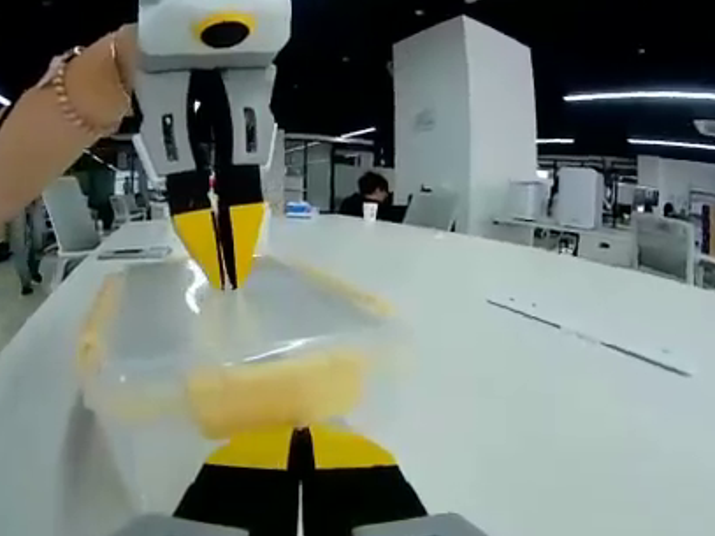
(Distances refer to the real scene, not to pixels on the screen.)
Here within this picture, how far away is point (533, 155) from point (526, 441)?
3.655m

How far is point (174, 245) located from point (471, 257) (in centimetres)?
71.9

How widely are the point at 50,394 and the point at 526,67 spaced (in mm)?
4076

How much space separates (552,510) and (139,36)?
296mm

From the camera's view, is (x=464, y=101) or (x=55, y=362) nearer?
(x=55, y=362)

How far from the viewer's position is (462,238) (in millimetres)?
1214

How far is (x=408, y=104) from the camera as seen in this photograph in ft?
11.097

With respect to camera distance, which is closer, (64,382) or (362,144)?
(64,382)

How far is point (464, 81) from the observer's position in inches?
108.23

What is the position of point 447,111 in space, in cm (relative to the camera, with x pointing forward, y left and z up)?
(297.5, -81.7, 134.5)

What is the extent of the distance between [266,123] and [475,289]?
0.443m

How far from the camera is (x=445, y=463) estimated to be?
17.6 cm

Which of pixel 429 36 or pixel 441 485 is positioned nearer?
pixel 441 485

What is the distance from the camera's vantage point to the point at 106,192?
13.733ft

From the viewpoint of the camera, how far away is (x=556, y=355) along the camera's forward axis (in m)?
0.311

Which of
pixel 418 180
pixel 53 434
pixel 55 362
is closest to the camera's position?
pixel 53 434

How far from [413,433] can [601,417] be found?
0.462 ft

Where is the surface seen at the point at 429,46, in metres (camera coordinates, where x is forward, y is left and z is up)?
(3.006, -0.750, 2.059)

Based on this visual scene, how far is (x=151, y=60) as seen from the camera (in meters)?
0.141

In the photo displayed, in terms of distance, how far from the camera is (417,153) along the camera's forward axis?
336.7cm

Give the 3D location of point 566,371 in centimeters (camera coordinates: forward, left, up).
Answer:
(27.8, -18.5, -8.8)

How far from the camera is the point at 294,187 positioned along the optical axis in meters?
5.209

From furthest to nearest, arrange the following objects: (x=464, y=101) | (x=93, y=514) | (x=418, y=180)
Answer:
(x=418, y=180) → (x=464, y=101) → (x=93, y=514)
